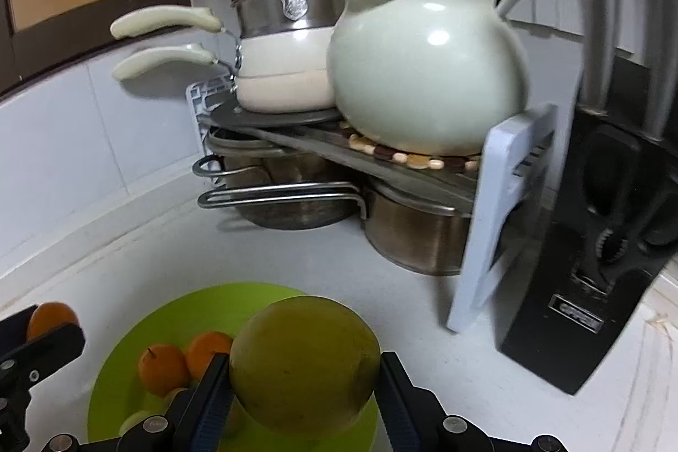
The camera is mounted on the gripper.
Judging by eye, the big yellow-green fruit located at x=305, y=368 is 0.091 m from the camera.
The true width of the big yellow-green fruit located at x=305, y=368 is 0.047 m.
